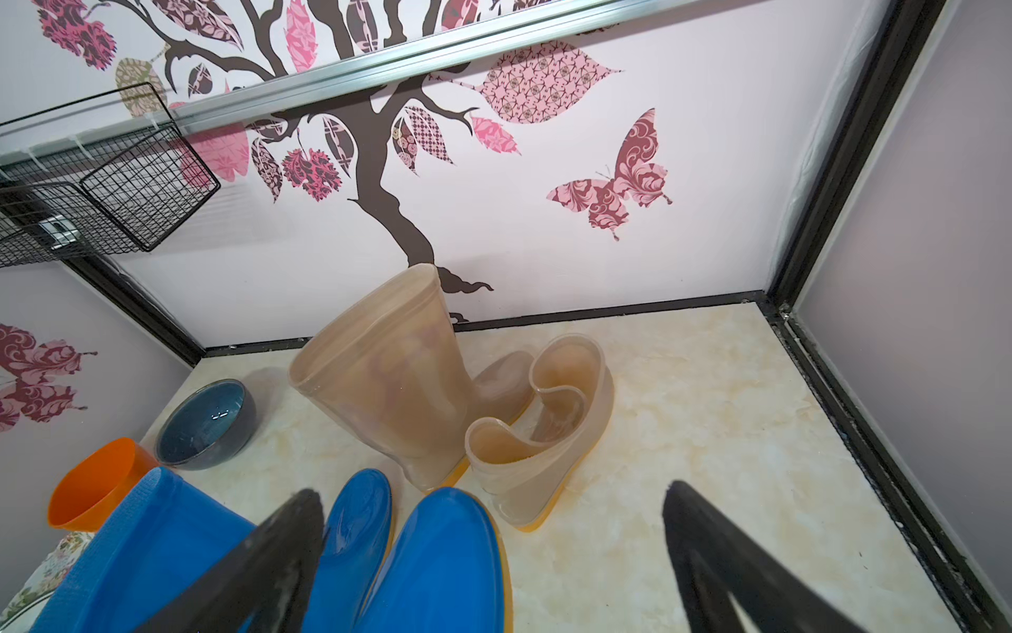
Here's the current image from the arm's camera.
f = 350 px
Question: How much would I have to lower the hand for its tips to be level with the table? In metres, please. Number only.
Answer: 0.383

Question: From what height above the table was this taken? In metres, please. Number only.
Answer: 0.483

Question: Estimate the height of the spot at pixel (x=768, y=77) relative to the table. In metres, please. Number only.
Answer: 0.303

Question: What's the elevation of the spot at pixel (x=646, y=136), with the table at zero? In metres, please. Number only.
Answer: 0.260

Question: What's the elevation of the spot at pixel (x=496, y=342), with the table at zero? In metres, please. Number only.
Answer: 0.000

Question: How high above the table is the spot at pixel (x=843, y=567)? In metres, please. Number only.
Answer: 0.000

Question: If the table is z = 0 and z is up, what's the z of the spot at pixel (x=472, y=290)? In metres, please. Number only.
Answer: 0.048

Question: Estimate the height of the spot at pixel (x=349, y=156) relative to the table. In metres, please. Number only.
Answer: 0.313

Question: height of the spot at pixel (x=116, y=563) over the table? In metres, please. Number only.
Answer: 0.256

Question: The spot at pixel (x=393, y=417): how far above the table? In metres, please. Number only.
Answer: 0.173

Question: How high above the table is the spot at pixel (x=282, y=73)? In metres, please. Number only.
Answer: 0.425

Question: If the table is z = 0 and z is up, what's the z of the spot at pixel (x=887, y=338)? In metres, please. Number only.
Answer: 0.057

